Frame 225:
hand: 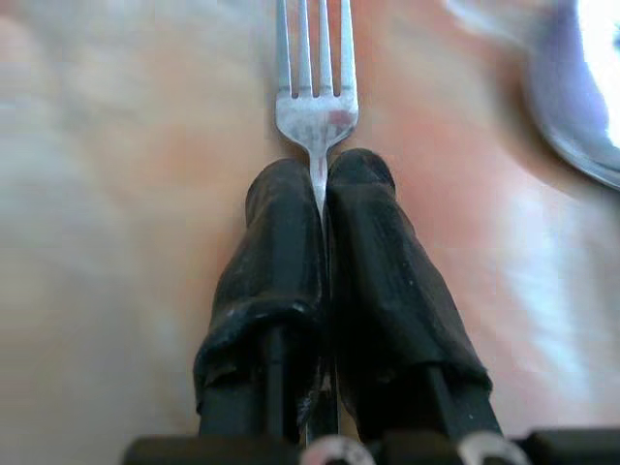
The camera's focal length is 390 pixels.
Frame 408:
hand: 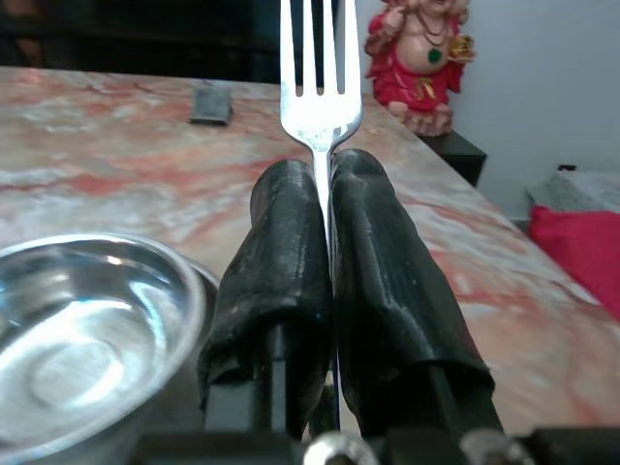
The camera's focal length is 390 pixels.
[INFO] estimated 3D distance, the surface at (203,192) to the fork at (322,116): 32 centimeters
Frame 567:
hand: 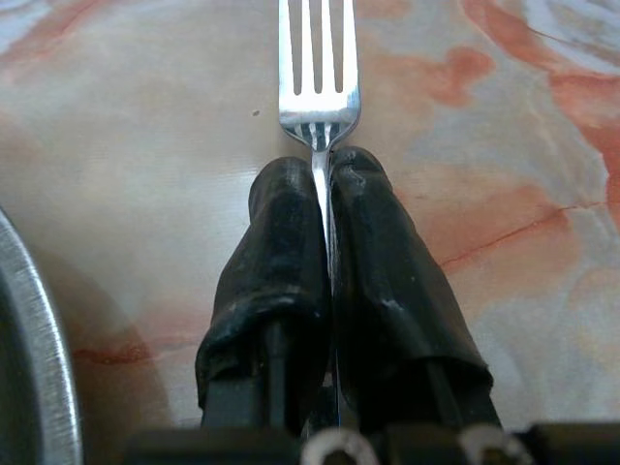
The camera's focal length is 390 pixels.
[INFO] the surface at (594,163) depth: 13 centimeters
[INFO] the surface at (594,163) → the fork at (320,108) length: 9 centimeters
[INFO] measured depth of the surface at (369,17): 16 centimeters
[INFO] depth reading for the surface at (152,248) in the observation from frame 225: 10 centimeters
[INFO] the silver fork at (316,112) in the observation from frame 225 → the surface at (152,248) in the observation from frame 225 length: 6 centimeters
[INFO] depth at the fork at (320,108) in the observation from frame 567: 12 centimeters
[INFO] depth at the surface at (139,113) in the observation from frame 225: 11 centimeters
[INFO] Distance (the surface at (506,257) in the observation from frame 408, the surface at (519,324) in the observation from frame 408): 9 centimeters
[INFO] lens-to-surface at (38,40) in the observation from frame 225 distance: 13 centimeters
